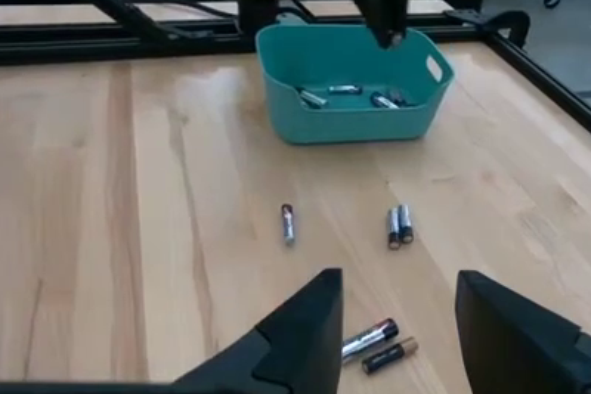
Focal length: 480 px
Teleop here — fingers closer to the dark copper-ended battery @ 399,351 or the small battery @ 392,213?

The dark copper-ended battery

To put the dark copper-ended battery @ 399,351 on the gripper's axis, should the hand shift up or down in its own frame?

Down

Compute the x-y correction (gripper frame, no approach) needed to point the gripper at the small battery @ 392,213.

Right: 2.0 cm and down: 10.9 cm

